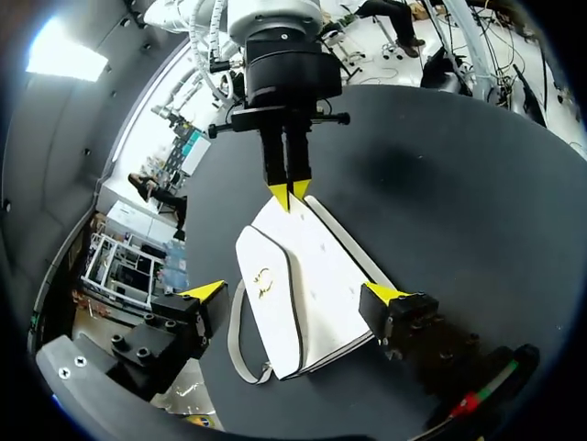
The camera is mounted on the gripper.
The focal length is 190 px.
<question>What distance separates pixel x=374, y=222 from the camera? No need to be exact.</question>
<answer>approx. 0.20 m</answer>
<question>Which of the two, pixel x=448, y=139 or pixel x=140, y=272, is further from the camera?</question>
<answer>pixel x=140, y=272</answer>
<question>For this photo, is pixel x=338, y=229 or pixel x=187, y=146 closer to the camera?</question>
<answer>pixel x=338, y=229</answer>
